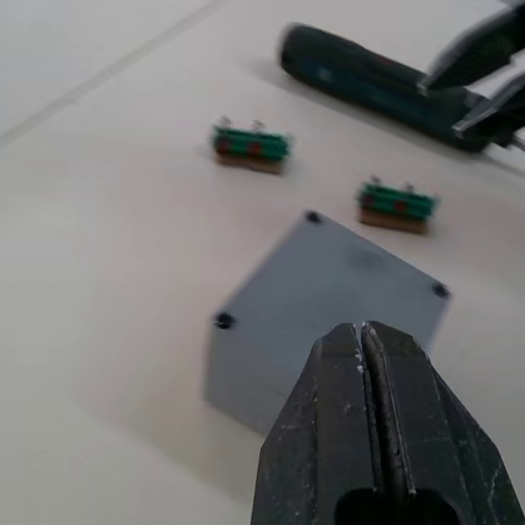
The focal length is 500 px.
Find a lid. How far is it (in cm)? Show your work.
Pixel: (330, 282)
Opposite edges: (241, 423), (392, 253)
Size in pixels = √((392 - 241)² + (423 - 253)²) = 227 px
Physical size ≈ 9.2 cm
Depth = focal length × physical size / size in pixels = 500 × 9.2 / 227 = 20.3 cm
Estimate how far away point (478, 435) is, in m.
0.07
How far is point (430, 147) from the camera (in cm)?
35.3
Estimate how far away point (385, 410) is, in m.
0.07
